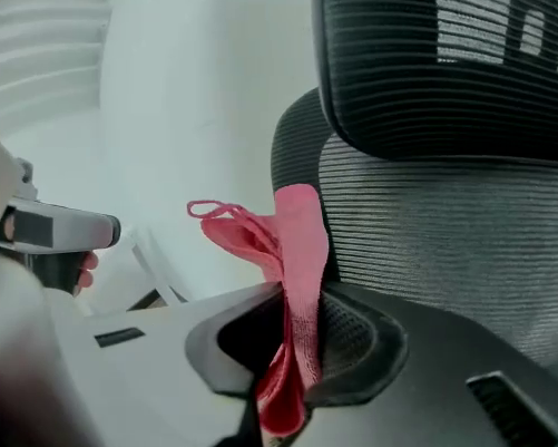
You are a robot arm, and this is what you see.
1. Checking: how far is the surface at (268, 230) from my camera right now, in inches?
4.4 in, roughly.
2. How much distance separates the camera from the pink cloth at (302, 240), in inches?
I'd estimate 3.7 in.
3. Check whether the surface at (218, 96) lies at a greater depth than the surface at (334, 251).
yes
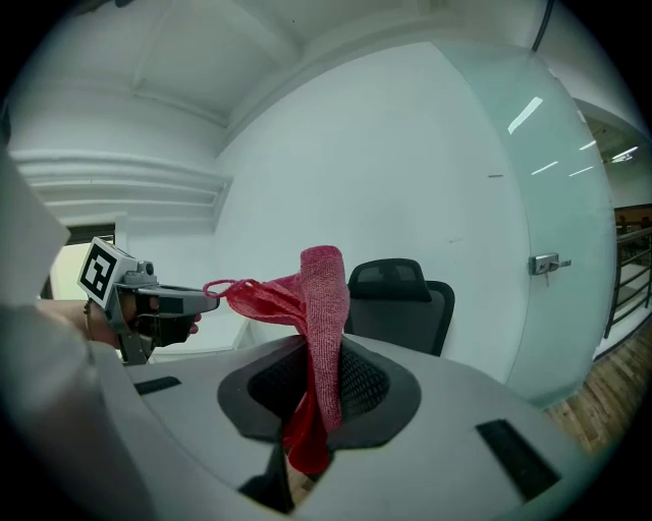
4. Checking: how far is the cloth at (321, 306) from my camera right now, in inches?
3.5 in, roughly.
5. How much distance separates the camera from the chair at (402, 300), in inches?
I'd estimate 24.0 in.
6. Check whether the surface at (250, 244) lies at a greater depth than the surface at (332, 233).
yes
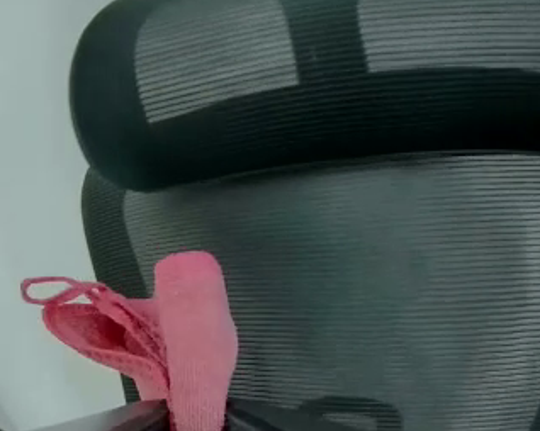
7. Checking: how far is the surface at (104, 207) from my camera right now, in inches?
9.3 in, roughly.
8. How much distance separates the camera from the folded pink cloth at (192, 353), in inches?
I'd estimate 3.1 in.
9. Check whether the surface at (260, 53) lies at a greater depth than the surface at (335, 182).
no
